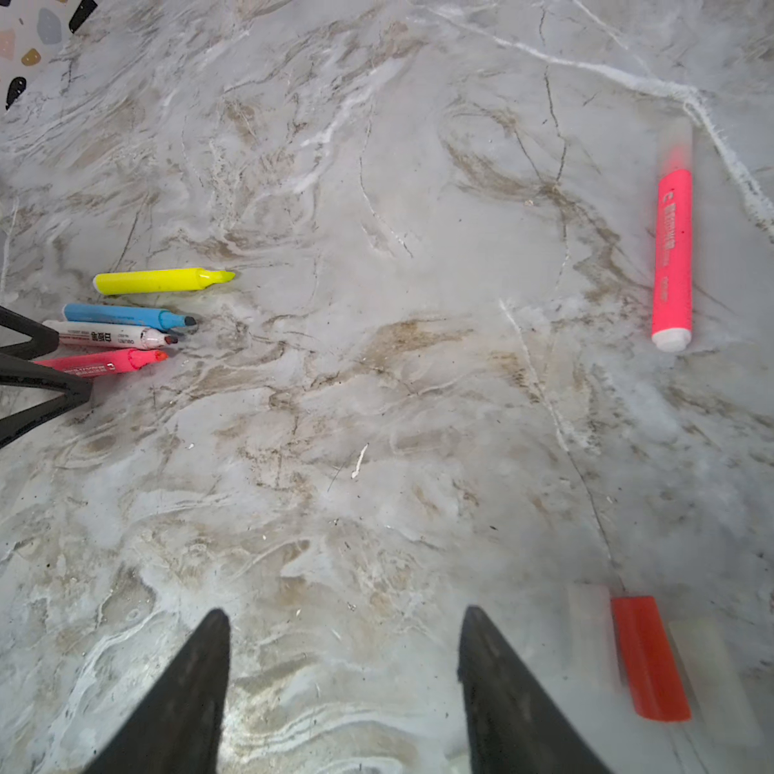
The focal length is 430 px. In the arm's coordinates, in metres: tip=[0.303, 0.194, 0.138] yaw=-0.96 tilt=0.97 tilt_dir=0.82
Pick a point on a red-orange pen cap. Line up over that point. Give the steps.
Red-orange pen cap: at (650, 660)
Going straight down, the gripper lands at: (422, 627)
Offset right in the image ≈ 0.085 m
Offset up in the image ≈ -0.009 m
Image right, in the arm's axes = (cos(yaw), sin(yaw)) = (cos(-0.96), sin(-0.96)) = (0.574, -0.819)
Image up, in the arm's axes = (-sin(yaw), cos(yaw)) = (0.819, 0.574)
Move = offset right · image right + offset up · image up = 0.085 · (0.574, -0.819) + (-0.009) · (0.819, 0.574) = (0.041, -0.075) m
Target = tip + move = (0.303, 0.194) + (0.041, -0.075) = (0.344, 0.119) m
Distance to move = √(0.041² + (-0.075)²) = 0.085 m
Already lined up (within 0.02 m)? 0.085 ≥ 0.02, so no
